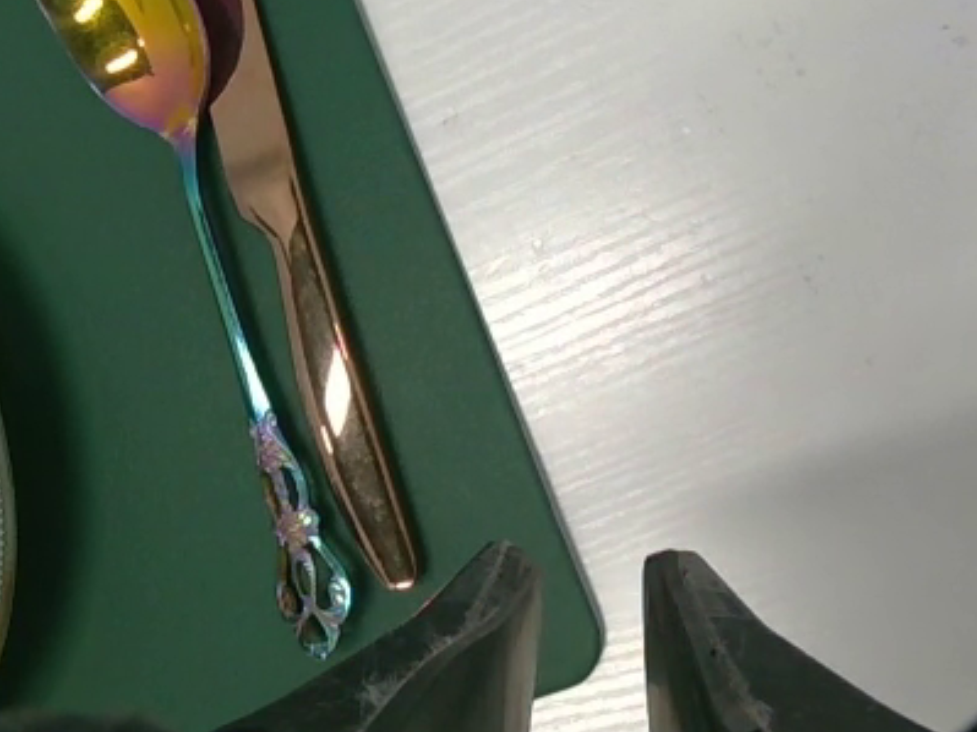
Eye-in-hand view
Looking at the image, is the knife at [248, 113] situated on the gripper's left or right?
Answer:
left
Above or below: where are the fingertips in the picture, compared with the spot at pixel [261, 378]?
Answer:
below
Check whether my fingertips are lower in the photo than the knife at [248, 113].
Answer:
yes
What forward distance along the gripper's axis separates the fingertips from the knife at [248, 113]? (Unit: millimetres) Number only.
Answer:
134
